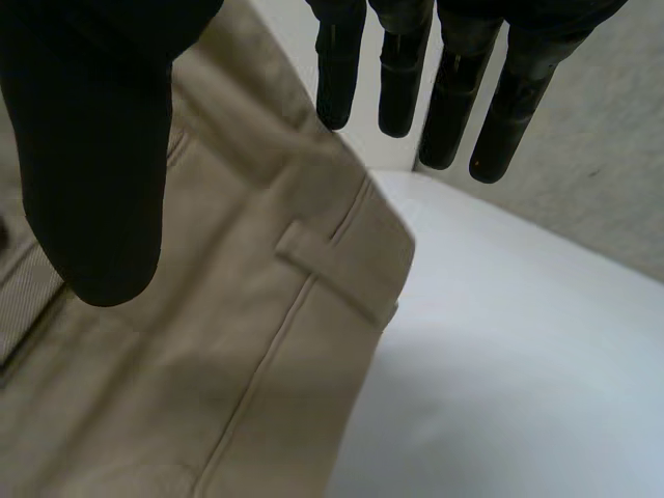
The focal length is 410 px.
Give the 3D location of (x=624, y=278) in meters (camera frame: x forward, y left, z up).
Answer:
(0.489, -0.357, -0.040)

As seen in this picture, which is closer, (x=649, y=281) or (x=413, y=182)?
(x=649, y=281)

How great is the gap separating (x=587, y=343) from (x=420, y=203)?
0.34 metres

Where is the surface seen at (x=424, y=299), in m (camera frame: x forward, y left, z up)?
(0.419, -0.099, -0.055)

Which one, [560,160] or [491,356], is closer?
[491,356]

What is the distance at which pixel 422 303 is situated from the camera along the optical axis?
41.4cm

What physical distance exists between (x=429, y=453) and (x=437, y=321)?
14.0cm

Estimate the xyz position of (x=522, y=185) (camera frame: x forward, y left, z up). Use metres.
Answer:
(0.655, -0.312, 0.097)

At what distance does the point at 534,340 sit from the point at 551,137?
37.6 centimetres

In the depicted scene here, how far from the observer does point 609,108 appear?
1.768ft

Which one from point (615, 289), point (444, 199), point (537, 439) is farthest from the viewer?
point (444, 199)

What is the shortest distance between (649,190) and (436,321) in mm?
346

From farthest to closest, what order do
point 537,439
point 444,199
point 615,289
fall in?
point 444,199, point 615,289, point 537,439

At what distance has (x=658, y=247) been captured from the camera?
49.6cm

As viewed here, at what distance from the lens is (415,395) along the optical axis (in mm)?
316

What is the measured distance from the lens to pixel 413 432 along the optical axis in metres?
0.29

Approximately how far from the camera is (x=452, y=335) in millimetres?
373

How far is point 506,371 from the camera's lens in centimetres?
33.6

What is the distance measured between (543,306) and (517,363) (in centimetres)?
9.9

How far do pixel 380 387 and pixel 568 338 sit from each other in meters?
0.19

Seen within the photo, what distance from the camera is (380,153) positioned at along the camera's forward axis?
2.666 feet

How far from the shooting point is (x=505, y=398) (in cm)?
31.5

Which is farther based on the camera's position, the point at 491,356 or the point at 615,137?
the point at 615,137
